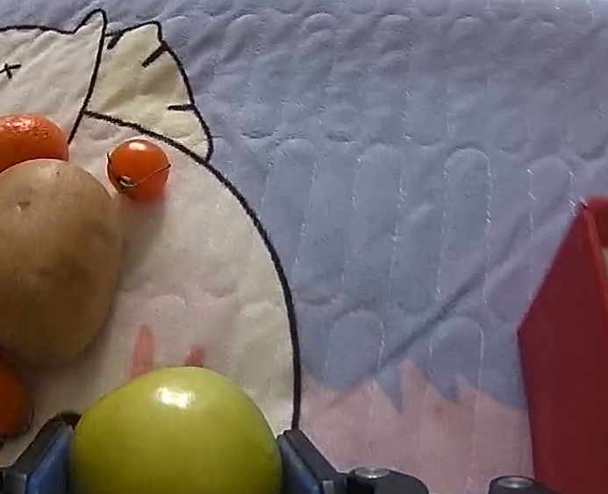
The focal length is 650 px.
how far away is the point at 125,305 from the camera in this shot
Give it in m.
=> That's 0.207 meters.
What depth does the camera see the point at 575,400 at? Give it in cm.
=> About 14.4 centimeters.
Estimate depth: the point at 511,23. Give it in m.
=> About 0.253 meters from the camera.
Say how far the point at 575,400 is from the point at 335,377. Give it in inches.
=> Approximately 2.9 inches.
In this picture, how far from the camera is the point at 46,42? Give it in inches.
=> Close to 10.8 inches.
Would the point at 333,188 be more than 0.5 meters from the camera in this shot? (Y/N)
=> N
